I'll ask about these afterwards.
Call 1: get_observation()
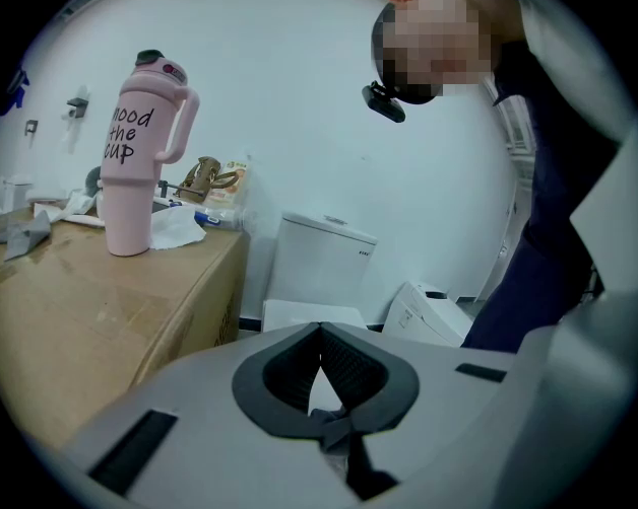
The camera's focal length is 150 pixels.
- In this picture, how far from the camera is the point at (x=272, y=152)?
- roughly 0.527 m
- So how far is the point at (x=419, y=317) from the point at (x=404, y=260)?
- roughly 0.344 m
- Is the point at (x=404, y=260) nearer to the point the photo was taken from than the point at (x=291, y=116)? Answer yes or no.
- no
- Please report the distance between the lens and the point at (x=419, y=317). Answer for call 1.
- roughly 0.730 m
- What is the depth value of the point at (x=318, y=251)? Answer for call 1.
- roughly 0.496 m
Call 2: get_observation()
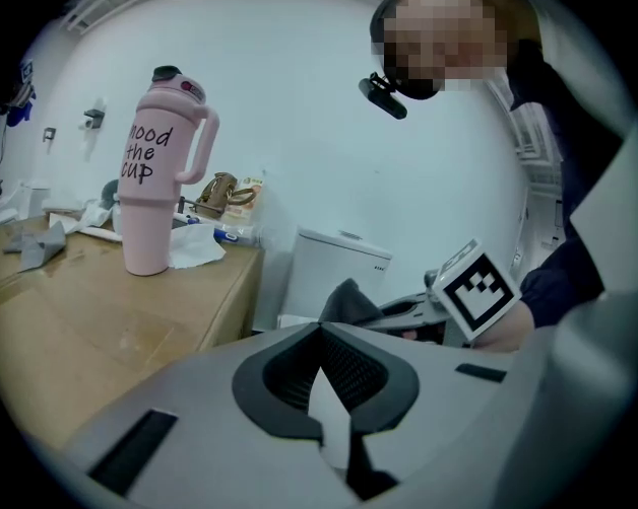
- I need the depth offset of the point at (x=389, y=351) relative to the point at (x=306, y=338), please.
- roughly -0.020 m
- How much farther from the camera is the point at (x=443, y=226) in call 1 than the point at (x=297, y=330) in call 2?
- 0.767 m
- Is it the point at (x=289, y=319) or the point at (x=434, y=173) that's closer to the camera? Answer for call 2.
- the point at (x=289, y=319)
